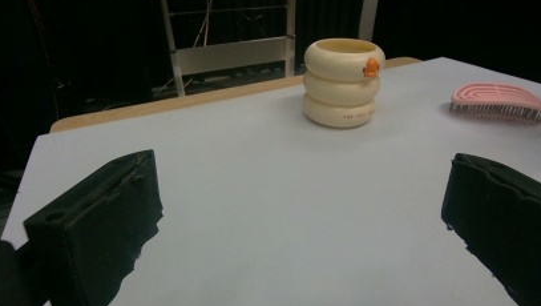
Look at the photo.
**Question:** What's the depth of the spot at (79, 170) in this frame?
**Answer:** 31.8 centimeters

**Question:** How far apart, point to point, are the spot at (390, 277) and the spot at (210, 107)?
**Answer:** 34.6 centimeters

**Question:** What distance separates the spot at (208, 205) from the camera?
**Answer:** 27.1 centimeters

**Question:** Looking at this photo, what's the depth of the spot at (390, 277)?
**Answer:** 20.7 centimeters

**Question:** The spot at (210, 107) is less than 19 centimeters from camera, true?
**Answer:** no

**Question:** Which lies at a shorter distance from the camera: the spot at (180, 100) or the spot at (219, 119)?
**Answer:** the spot at (219, 119)

